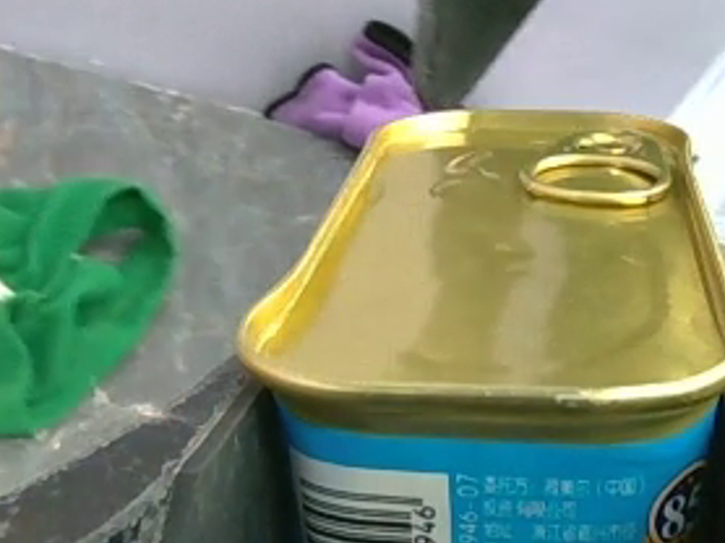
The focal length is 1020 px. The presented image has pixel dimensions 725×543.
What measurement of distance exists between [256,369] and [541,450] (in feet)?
0.097

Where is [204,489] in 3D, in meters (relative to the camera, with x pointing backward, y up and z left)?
(-0.091, -0.018, 0.013)

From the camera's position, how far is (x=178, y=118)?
78.9 centimetres

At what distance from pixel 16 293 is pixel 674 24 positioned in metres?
0.517

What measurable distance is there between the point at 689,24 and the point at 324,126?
0.302 m

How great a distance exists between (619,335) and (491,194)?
4.4cm

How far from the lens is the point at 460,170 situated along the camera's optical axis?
154mm

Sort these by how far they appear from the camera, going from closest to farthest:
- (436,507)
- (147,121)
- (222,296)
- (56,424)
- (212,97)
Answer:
(436,507) → (56,424) → (222,296) → (147,121) → (212,97)

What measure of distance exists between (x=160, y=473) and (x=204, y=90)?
0.794 metres

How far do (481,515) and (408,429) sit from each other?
0.012 m

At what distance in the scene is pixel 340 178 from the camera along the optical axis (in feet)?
2.549

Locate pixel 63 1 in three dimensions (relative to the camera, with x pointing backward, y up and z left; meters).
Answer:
(-0.821, 0.212, 0.231)

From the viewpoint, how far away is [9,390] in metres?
0.551

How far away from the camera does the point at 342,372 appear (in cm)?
10.3

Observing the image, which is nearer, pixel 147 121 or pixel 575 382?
pixel 575 382

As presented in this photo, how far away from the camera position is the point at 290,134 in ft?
2.648

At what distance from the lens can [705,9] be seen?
0.761 meters

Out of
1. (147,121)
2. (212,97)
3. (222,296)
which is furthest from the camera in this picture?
(212,97)

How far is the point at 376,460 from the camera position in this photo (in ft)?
0.337

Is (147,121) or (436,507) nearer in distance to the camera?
(436,507)

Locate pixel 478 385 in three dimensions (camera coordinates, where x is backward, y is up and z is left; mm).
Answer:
(-98, -11, -11)

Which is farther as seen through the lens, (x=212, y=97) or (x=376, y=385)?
(x=212, y=97)

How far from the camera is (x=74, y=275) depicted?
59.9 cm
